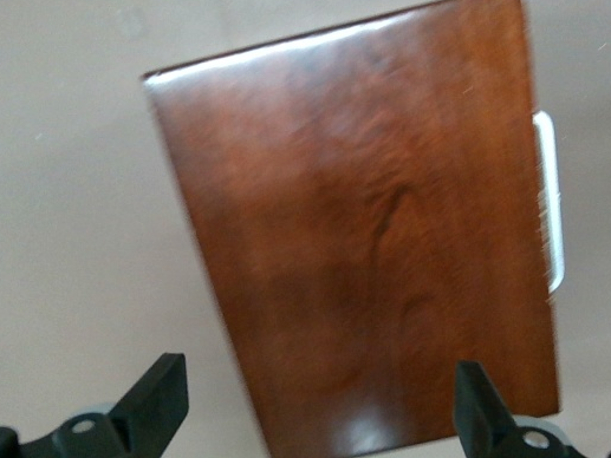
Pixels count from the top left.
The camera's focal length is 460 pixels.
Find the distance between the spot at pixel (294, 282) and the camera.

0.347m

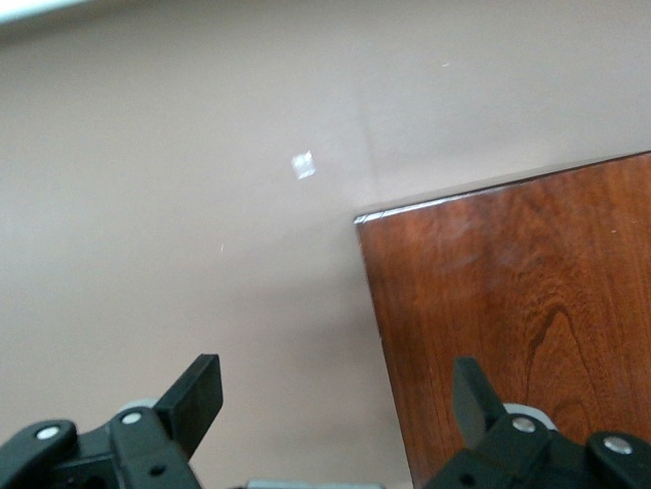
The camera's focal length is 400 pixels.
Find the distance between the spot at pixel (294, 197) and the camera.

0.551m

